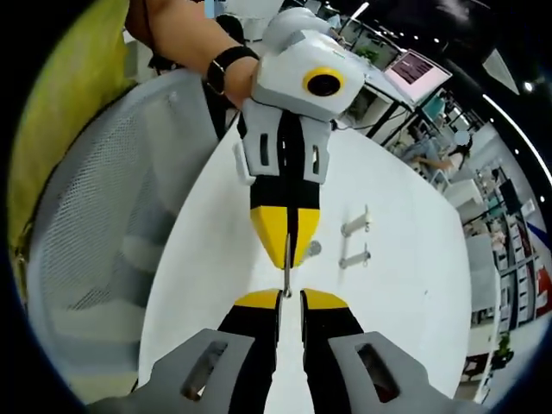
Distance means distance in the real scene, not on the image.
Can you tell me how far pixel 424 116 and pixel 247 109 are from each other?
186.4 cm

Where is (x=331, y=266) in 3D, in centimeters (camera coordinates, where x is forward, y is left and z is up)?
(28.8, -7.7, -9.6)

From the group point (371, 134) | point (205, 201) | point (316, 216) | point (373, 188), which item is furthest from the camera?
point (371, 134)

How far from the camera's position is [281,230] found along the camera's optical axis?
0.13 m

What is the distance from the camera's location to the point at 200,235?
237mm

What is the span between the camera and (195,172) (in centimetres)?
30.4

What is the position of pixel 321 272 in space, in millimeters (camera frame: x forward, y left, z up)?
(277, -57, -101)

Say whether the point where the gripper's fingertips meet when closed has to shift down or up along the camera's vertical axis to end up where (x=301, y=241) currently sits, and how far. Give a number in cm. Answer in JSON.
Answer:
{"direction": "up", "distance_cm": 3.8}

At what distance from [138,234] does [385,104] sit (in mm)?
2225

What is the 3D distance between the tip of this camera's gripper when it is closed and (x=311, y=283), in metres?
0.15

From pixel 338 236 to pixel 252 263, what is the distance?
0.536 ft

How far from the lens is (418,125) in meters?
2.14

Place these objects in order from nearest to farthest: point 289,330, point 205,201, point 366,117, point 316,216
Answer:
1. point 316,216
2. point 289,330
3. point 205,201
4. point 366,117

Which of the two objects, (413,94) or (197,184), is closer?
(197,184)

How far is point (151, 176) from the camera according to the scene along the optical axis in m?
0.20

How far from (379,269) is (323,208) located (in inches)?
6.87

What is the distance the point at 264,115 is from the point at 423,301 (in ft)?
1.75

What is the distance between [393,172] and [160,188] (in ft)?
2.05

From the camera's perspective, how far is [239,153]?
0.12 m

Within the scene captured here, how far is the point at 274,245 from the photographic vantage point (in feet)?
0.41

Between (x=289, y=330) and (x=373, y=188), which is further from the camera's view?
(x=373, y=188)

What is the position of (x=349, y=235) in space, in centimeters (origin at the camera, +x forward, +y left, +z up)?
(32.5, -12.0, -5.0)

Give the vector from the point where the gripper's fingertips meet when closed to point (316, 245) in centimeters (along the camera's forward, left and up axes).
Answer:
(9.8, -3.4, 1.7)

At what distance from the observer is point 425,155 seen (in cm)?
160.8

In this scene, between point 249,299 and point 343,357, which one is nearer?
point 343,357

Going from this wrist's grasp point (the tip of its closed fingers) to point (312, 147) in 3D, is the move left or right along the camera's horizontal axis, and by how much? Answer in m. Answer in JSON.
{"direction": "right", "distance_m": 0.019}

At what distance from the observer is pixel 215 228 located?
0.25 m
